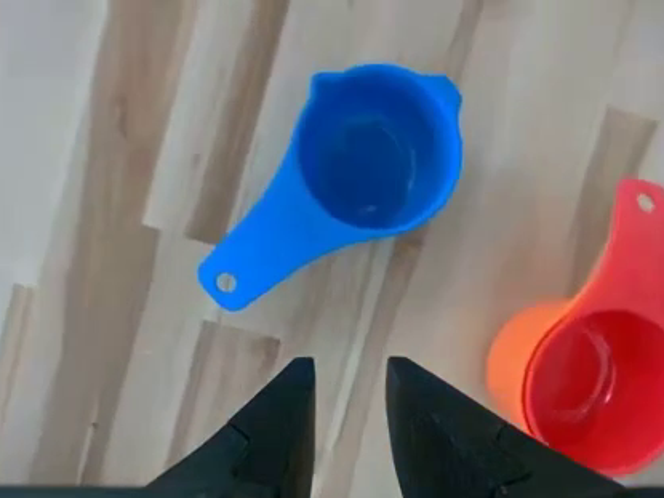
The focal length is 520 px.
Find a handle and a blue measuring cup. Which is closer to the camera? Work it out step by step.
Handle: pixel (285, 232), depth ≈ 23.3 cm
Blue measuring cup: pixel (364, 181), depth ≈ 27.5 cm
Comparison: 23.3 < 27.5
Closer to the camera: handle
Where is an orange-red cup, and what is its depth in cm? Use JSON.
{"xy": [588, 362], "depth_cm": 28.6}
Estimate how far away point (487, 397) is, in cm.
29.2
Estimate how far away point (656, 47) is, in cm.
28.3
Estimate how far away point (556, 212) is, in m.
0.29
